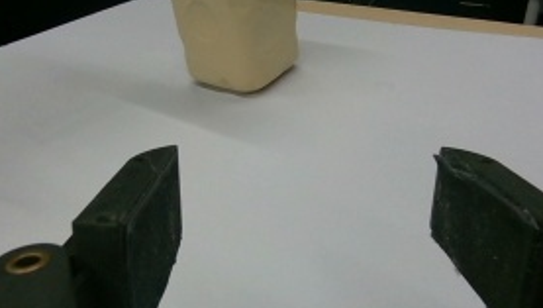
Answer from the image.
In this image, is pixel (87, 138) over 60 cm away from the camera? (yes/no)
No.
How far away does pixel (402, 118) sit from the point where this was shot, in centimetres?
29.7
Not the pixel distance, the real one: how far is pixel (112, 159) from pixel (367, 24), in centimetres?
30.3
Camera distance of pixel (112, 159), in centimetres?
29.3
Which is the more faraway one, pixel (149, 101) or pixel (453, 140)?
pixel (149, 101)
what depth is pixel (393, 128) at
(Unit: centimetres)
29.0
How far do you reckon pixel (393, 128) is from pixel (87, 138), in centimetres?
22.4
